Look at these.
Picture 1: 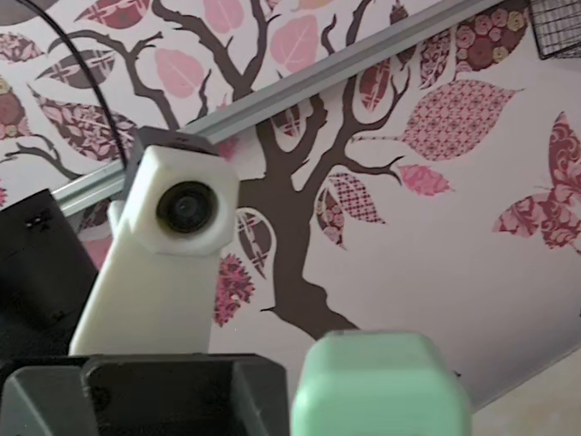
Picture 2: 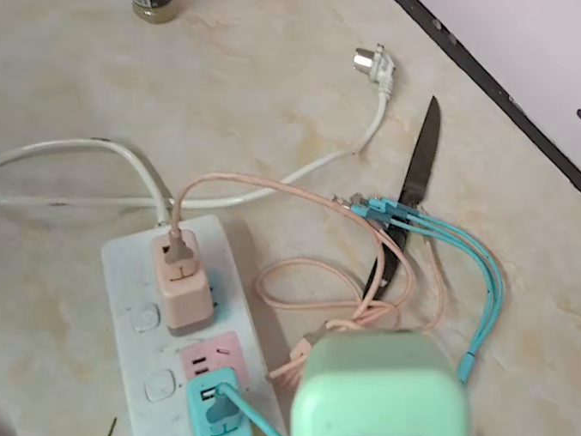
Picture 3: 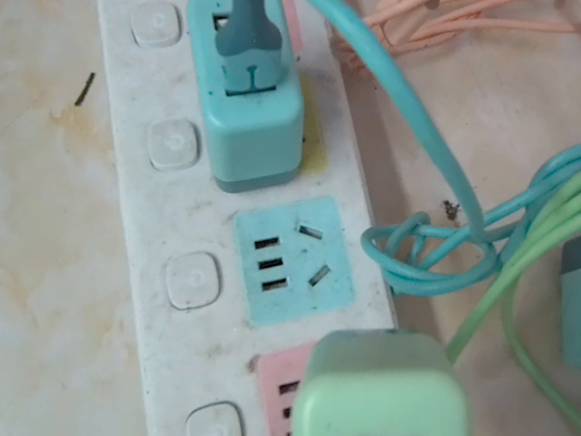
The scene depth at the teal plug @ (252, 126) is 0.149 m.
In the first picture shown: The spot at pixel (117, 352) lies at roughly 0.229 m from the camera.
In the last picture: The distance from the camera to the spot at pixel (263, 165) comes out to 0.170 m.
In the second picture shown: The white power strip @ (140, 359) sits 0.361 m from the camera.
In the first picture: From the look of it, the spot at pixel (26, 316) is 0.277 m from the camera.
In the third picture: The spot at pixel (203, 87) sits 0.150 m from the camera.
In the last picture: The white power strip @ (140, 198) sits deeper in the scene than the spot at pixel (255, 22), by 0.068 m.
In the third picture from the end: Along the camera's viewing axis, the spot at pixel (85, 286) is 0.288 m out.
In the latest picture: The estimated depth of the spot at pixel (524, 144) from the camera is 0.229 m.
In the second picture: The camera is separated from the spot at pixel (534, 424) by 0.370 m.
